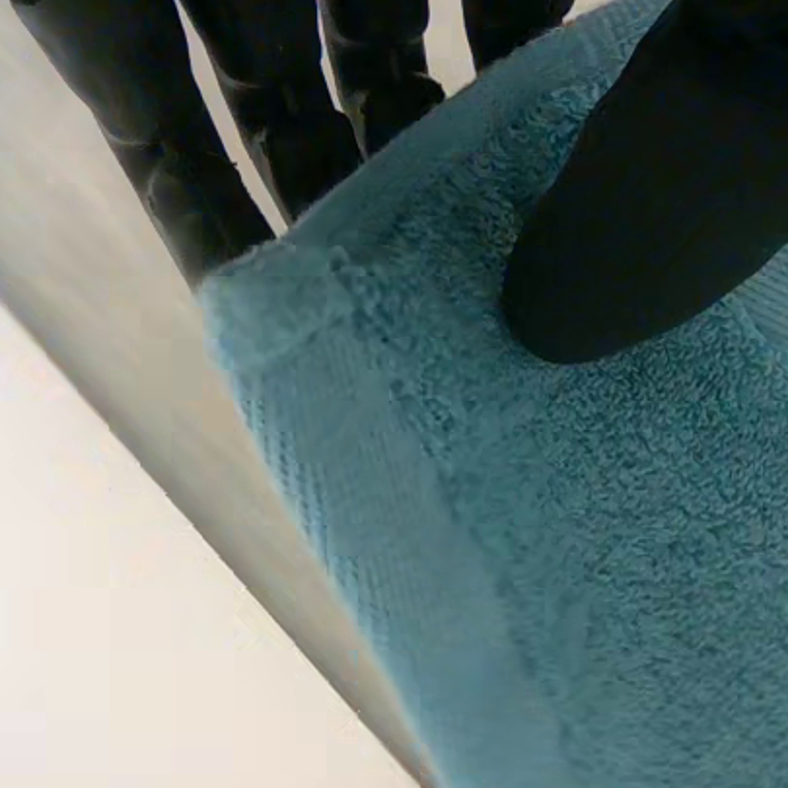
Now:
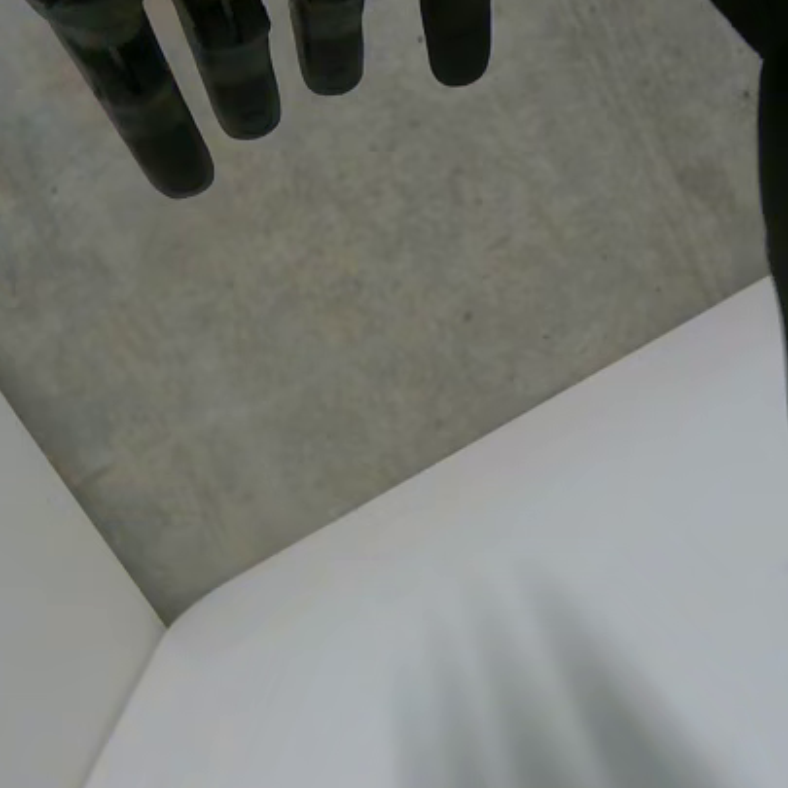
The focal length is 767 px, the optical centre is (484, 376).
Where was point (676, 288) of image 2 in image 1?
out of view
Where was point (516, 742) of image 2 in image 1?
out of view
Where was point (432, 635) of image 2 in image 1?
out of view
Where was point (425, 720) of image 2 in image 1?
out of view
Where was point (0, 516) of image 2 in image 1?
out of view
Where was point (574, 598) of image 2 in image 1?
out of view
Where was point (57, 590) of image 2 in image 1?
out of view
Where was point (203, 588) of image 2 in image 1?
out of view
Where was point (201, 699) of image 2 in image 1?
out of view
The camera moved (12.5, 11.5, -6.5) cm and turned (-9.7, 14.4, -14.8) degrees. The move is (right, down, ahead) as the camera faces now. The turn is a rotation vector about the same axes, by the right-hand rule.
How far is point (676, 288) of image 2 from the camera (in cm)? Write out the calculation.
In image 1: out of view, so can't triangulate
Estimated depth ≈ 68.4 cm
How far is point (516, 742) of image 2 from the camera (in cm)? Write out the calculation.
In image 1: out of view, so can't triangulate
Estimated depth ≈ 29.4 cm
